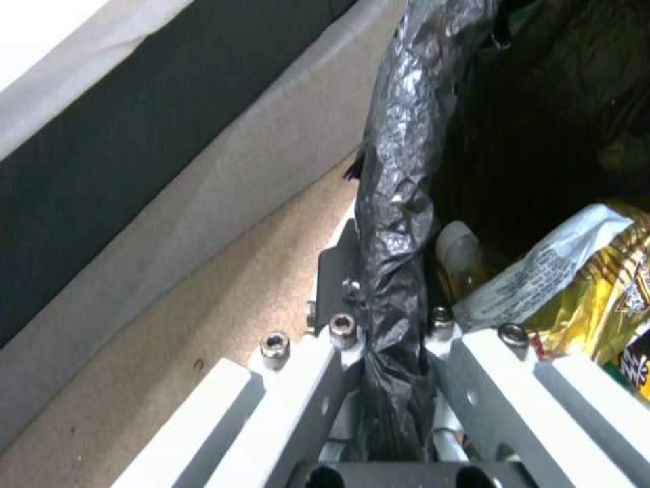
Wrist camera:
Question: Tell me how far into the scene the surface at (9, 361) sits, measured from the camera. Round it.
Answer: It's 43 centimetres away.

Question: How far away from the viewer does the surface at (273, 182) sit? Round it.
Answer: The depth is 56 centimetres.

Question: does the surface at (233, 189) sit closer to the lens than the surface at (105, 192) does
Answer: No

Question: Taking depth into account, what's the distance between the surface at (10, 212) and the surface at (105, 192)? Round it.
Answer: It comes to 8 centimetres.

